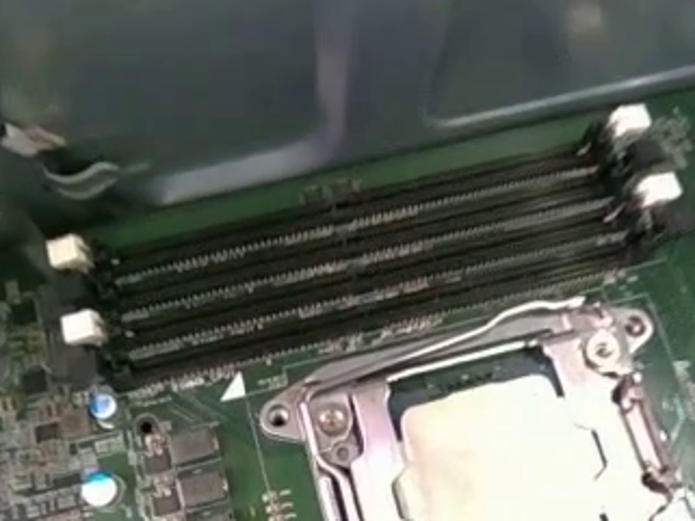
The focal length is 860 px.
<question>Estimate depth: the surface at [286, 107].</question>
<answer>Maybe 21.0 centimetres.</answer>
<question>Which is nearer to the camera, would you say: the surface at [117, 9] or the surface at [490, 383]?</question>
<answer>The nearer one is the surface at [117, 9].</answer>
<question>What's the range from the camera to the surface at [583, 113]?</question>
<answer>It's roughly 24.5 centimetres from the lens.</answer>
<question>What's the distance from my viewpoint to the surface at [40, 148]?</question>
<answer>Close to 19.3 centimetres.</answer>
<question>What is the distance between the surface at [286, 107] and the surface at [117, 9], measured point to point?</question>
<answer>I'd say 5.7 centimetres.</answer>
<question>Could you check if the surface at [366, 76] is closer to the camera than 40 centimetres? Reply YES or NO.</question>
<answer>YES</answer>
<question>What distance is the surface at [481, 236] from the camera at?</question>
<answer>Depth: 22.9 centimetres.</answer>
